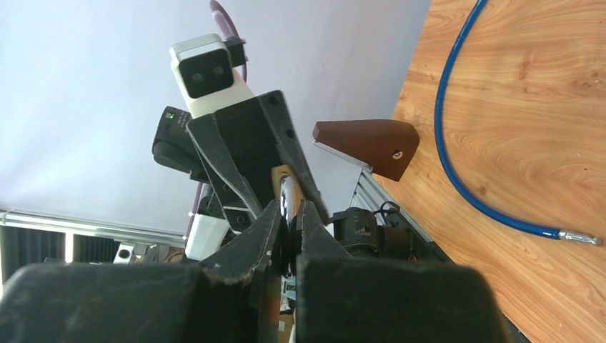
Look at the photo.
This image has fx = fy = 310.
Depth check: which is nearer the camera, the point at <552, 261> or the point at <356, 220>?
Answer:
point at <552, 261>
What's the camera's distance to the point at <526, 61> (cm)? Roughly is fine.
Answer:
40
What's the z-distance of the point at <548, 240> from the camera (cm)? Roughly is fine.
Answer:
33
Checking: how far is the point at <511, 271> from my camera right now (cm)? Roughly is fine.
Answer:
36
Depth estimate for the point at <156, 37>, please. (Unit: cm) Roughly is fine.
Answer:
66
